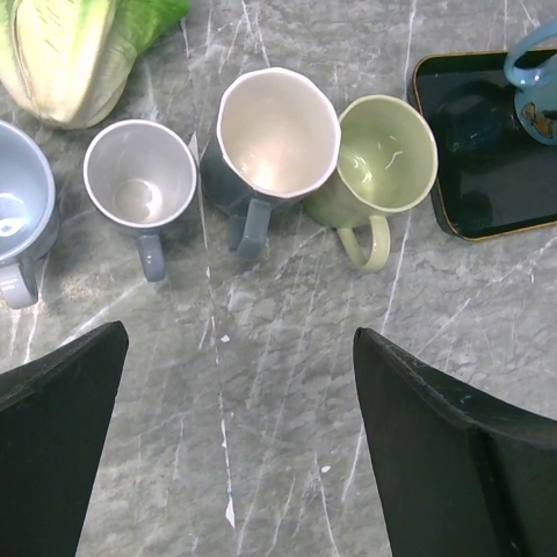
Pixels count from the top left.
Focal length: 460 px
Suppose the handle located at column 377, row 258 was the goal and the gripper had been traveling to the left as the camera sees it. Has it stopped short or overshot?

overshot

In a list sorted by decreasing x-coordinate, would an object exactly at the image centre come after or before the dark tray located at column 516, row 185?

after

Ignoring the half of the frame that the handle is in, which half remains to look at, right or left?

left

